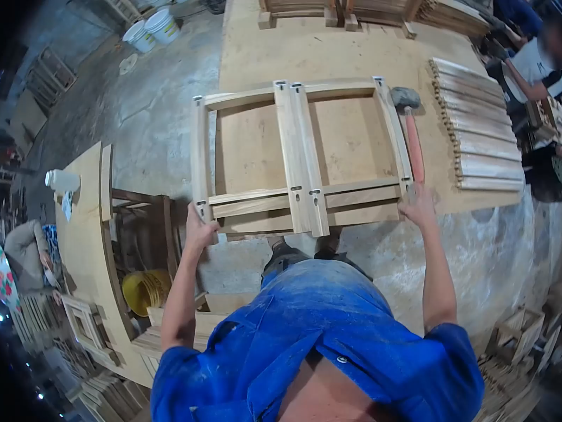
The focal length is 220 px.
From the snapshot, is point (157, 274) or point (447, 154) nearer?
point (447, 154)

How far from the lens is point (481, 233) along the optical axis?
1.188 m

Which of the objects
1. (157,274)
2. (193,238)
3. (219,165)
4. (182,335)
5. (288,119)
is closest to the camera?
(182,335)

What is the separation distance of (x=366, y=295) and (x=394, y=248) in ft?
3.777

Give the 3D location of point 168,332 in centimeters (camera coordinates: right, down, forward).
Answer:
(-24.7, 25.9, 36.3)

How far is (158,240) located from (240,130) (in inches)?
51.06

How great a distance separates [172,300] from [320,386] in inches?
14.81

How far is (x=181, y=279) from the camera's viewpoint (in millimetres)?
440

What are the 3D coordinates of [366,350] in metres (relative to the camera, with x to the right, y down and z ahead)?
(0.097, 0.168, 0.204)

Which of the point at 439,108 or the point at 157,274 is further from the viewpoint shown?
the point at 157,274

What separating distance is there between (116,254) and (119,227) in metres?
0.241

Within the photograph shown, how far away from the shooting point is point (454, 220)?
1.251 metres

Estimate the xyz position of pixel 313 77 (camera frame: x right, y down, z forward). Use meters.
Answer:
(0.098, -0.434, 0.604)

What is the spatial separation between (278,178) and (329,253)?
33.54 inches

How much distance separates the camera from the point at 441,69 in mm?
505

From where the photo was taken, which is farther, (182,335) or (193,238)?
(193,238)

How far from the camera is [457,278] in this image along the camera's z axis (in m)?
1.225

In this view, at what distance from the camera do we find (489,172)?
18.71 inches

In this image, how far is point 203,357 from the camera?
8.92 inches

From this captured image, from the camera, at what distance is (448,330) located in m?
0.263

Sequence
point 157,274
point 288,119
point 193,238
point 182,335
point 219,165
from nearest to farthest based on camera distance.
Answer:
point 182,335
point 193,238
point 288,119
point 219,165
point 157,274

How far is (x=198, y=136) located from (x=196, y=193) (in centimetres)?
16.4

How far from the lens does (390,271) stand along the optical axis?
130.8 cm
